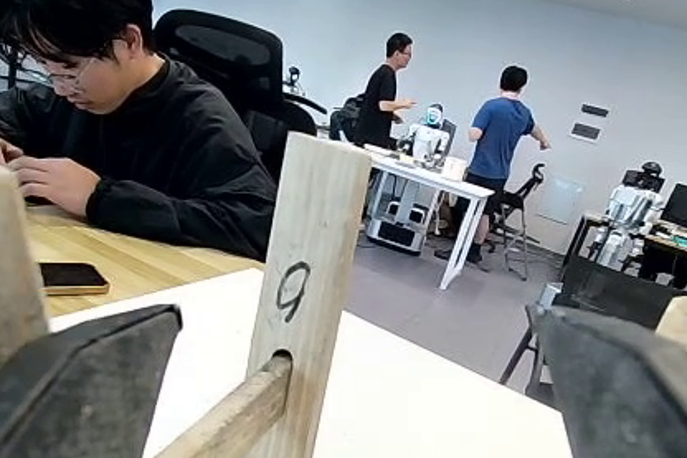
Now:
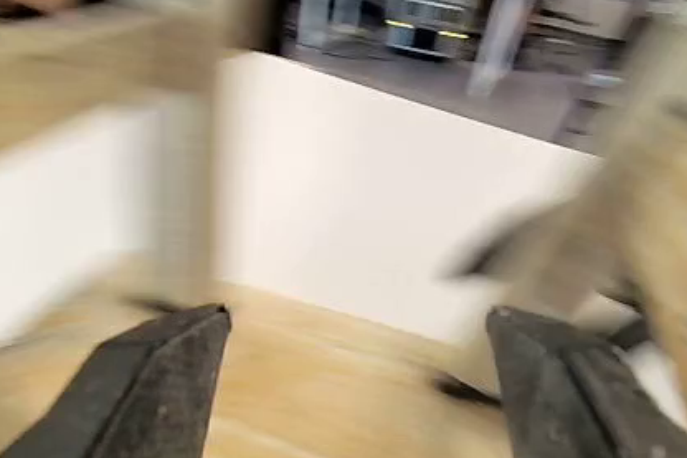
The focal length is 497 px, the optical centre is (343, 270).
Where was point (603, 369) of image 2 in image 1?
on the gripper
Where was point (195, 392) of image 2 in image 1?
on the gripper
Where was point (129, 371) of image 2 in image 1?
on the gripper
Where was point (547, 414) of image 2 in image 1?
on the gripper
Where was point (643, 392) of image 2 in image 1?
on the gripper
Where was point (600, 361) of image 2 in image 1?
on the gripper
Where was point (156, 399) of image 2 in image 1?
on the gripper
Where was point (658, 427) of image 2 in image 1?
on the gripper
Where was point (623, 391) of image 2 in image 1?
on the gripper
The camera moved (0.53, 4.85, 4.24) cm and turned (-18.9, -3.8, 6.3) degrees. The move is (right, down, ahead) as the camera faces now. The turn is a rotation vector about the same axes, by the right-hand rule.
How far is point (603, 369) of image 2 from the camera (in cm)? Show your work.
Same point in image 1: it moves with the camera, so can't triangulate
Estimated depth ≈ 6.8 cm
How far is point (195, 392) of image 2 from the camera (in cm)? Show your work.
Same point in image 1: it moves with the camera, so can't triangulate
Estimated depth ≈ 8.2 cm
